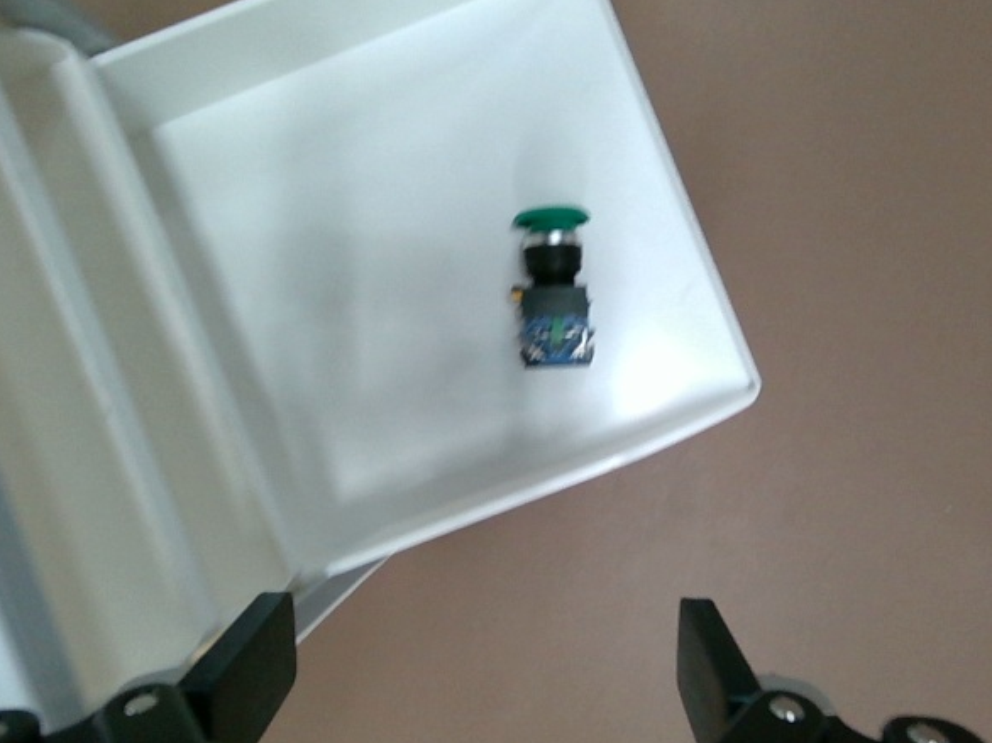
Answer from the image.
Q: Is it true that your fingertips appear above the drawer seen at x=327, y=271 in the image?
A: Nope
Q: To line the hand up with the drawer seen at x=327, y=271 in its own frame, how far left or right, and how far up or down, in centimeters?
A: Left by 9.8 centimeters and up by 9.3 centimeters
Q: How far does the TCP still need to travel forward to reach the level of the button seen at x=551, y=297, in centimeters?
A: 16.4 centimeters
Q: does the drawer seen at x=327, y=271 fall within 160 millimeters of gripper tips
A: Nope
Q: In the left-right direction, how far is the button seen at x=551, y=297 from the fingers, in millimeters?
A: Right by 20 millimeters
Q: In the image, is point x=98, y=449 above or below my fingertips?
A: Above
